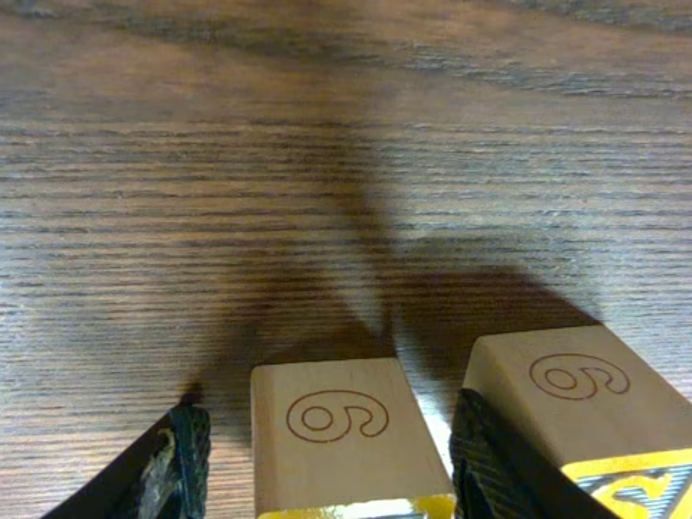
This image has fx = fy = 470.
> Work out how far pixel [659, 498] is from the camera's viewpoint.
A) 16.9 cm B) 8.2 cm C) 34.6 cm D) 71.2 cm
B) 8.2 cm
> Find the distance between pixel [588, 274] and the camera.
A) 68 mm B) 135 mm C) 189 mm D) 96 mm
D) 96 mm
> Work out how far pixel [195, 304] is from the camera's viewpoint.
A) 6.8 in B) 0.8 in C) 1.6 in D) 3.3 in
D) 3.3 in
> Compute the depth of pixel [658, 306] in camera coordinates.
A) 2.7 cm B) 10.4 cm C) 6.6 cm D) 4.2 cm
B) 10.4 cm
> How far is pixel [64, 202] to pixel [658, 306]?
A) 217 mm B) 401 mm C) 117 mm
C) 117 mm
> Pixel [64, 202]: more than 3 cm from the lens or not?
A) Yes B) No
A) Yes
